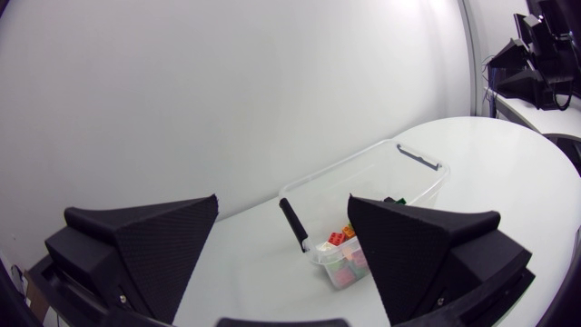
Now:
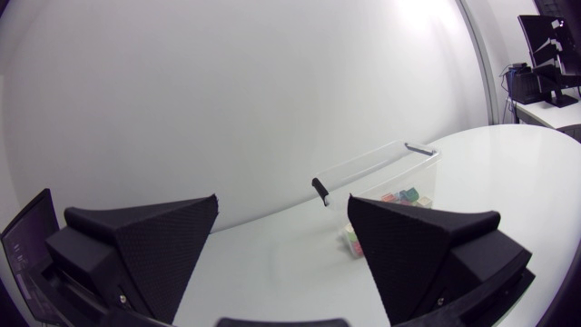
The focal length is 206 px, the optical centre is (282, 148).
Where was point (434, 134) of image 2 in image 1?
[411, 121]
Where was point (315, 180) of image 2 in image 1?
[283, 201]
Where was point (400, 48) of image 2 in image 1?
[385, 23]
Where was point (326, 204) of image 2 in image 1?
[304, 250]
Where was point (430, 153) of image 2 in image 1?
[434, 167]
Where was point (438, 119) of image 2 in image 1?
[417, 105]
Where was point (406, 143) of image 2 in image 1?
[398, 145]
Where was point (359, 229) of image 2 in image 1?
on the gripper
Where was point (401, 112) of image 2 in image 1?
[380, 95]
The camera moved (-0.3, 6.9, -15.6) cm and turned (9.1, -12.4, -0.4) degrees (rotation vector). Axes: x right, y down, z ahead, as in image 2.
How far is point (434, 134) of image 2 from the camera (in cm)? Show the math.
Match in image 1: (411, 121)
Lens distortion: too large to triangulate
Depth by eye: about 82.9 cm
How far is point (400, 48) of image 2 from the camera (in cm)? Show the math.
Match in image 1: (385, 23)
Lens distortion: too large to triangulate
Depth by eye: about 74.5 cm
